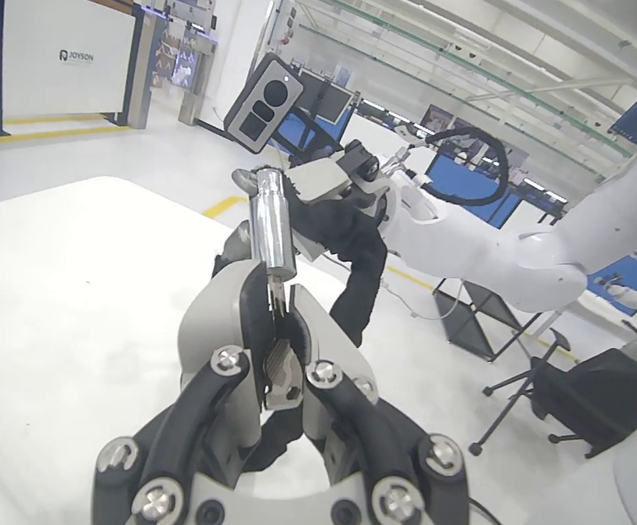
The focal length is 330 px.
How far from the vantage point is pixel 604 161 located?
5.04 metres

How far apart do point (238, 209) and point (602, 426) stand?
2.74 m

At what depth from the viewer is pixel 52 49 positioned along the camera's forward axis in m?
2.27

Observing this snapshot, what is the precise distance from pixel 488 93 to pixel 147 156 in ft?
16.70

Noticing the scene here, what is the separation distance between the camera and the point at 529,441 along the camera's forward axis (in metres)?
1.89

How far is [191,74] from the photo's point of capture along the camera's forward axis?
13.346 ft

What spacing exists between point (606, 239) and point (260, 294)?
1.525 feet

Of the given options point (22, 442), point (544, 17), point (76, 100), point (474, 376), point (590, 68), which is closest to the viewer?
point (22, 442)

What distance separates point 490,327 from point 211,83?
4340 mm

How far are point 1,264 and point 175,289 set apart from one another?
0.22 meters

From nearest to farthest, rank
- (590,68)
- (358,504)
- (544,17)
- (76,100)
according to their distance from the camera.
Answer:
(358,504) < (76,100) < (544,17) < (590,68)

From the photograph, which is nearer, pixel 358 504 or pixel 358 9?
pixel 358 504

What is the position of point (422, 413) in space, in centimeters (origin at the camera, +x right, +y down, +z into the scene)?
(55.0, 79.9, 172.1)

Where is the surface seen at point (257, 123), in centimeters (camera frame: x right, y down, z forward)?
(-4.7, -10.8, 25.3)

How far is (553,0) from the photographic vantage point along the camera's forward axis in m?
4.07

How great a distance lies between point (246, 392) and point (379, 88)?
613.9 cm

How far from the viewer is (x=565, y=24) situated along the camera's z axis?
4198 mm

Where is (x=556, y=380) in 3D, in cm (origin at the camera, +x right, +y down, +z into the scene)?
(106.8, 52.8, 149.3)

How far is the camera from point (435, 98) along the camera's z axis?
547.6 cm

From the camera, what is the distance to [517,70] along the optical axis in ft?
16.59

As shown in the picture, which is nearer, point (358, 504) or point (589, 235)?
point (358, 504)

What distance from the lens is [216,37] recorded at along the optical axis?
4.01 metres

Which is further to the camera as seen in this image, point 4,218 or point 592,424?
point 592,424
